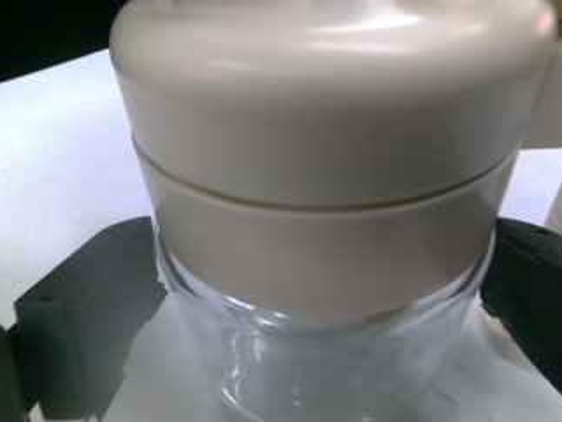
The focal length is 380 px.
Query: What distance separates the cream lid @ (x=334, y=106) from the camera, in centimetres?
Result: 4.2 cm.
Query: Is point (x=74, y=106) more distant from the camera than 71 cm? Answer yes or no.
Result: No.
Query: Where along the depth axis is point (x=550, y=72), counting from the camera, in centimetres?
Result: 6.7 cm.
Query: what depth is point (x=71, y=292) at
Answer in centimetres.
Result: 6.1 cm.
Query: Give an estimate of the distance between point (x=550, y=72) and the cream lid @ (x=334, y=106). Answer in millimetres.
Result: 50 mm.
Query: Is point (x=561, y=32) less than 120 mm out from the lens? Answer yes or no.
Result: Yes.
